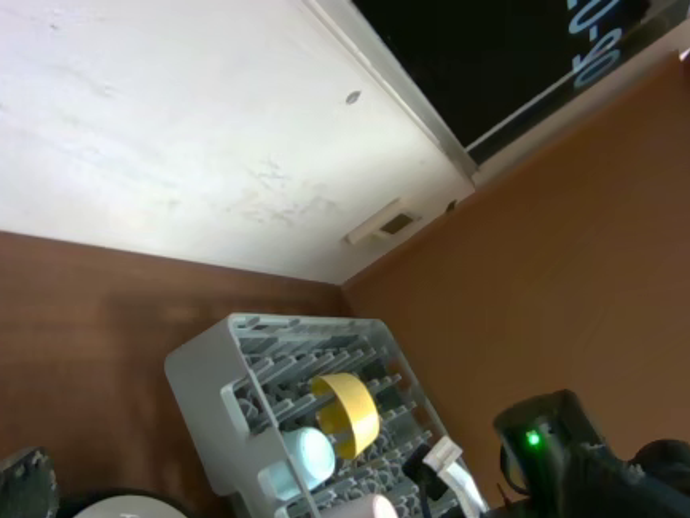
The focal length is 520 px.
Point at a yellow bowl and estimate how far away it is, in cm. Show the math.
Pixel: (349, 416)
Edges: (324, 376), (367, 447)
Span in the image = sqrt((367 - 324)^2 + (447 - 376)^2) = 83 px
Actual span: about 10.5 cm
Depth = focal length * actual span / span in the image = 520 * 10.5 / 83 = 65.8 cm
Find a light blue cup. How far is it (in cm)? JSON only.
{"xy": [306, 443], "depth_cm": 54.4}
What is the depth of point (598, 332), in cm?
92.2
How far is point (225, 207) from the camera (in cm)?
68.4
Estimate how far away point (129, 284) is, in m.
0.634
